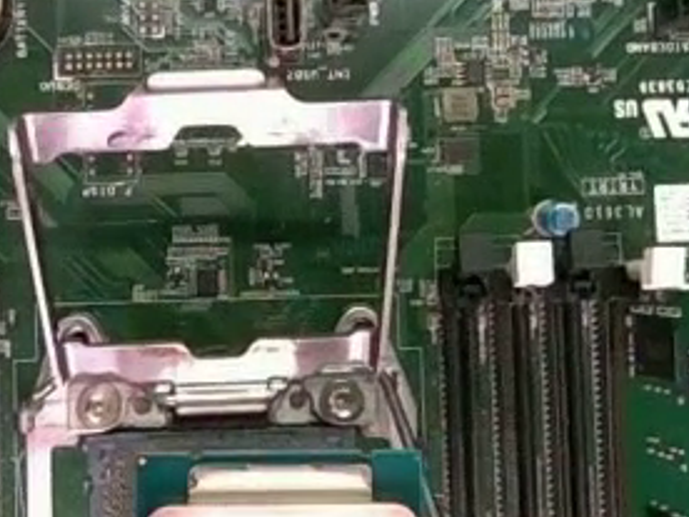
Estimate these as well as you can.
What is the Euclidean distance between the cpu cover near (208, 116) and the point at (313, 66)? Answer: 5.4 cm.
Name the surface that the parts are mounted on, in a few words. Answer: a green circuit board
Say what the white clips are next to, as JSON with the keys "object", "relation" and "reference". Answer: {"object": "white clips", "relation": "at the ends of", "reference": "long black slots"}
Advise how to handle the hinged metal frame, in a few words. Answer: Swing it gently on its hinge
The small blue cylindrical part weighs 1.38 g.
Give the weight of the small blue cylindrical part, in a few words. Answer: 1.38 g
